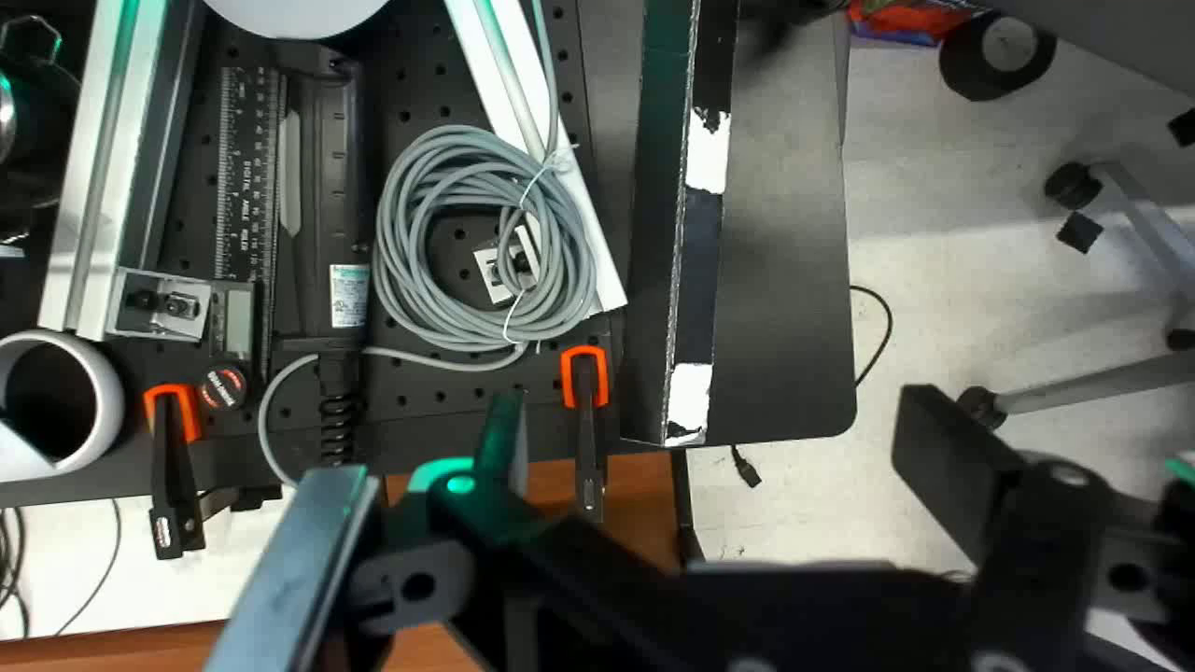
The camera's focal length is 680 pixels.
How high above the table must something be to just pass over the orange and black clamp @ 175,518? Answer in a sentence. The top of the orange and black clamp @ 175,518 is 3.9 centimetres above the table.
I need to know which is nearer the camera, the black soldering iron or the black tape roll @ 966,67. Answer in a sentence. The black soldering iron and the black tape roll @ 966,67 differ in depth, and the closer of them is the black soldering iron.
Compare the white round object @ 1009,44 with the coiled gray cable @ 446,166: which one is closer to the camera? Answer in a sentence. Comparing the white round object @ 1009,44 and the coiled gray cable @ 446,166, the smaller distance from the camera belongs to the coiled gray cable.
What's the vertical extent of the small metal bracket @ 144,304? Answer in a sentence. The small metal bracket @ 144,304 stands 2.4 centimetres high.
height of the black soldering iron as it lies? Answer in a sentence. As it sits, the black soldering iron is 3.2 centimetres tall.
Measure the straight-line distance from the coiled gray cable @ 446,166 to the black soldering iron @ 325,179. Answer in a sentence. The vector from the coiled gray cable @ 446,166 to the black soldering iron @ 325,179 has a length of 7.3 centimetres.
